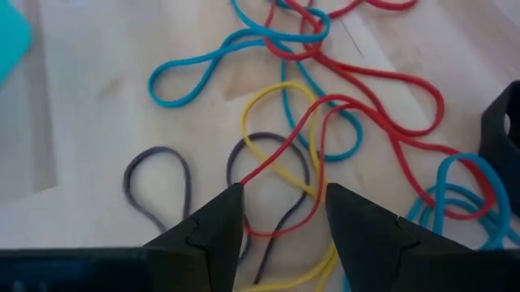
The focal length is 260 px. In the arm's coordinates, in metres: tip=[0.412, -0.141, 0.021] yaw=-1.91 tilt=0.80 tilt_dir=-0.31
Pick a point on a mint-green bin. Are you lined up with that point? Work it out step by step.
Mint-green bin: at (15, 28)
Spot straight below the gripper: (285, 198)
Gap right in the picture ≈ -0.144 m
Gap up in the picture ≈ 0.090 m
Picture right, in the arm's axes = (cos(yaw), sin(yaw)) = (cos(-1.91), sin(-1.91)) = (-0.333, -0.943)
Picture up, in the arm's axes = (-sin(yaw), cos(yaw)) = (0.943, -0.333)
Move = gap right × picture right + gap up × picture up = -0.144 × (-0.333, -0.943) + 0.090 × (0.943, -0.333) = (0.133, 0.106) m
Target = tip + move = (0.412, -0.141) + (0.133, 0.106) = (0.545, -0.035) m
Distance to move = √(0.133² + 0.106²) = 0.170 m
Lined up (within 0.02 m)? 0.170 ≥ 0.02, so no
